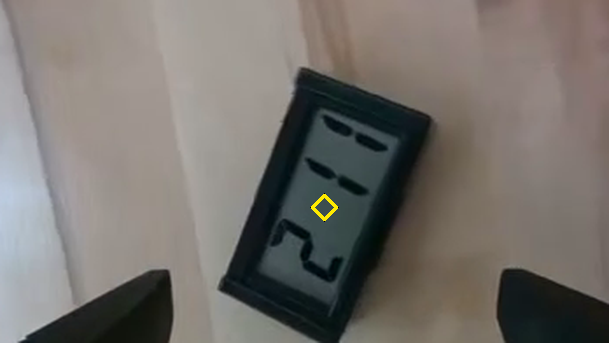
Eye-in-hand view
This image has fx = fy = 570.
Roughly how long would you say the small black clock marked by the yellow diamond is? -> 0.060 metres
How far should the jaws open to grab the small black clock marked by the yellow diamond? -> 0.034 metres
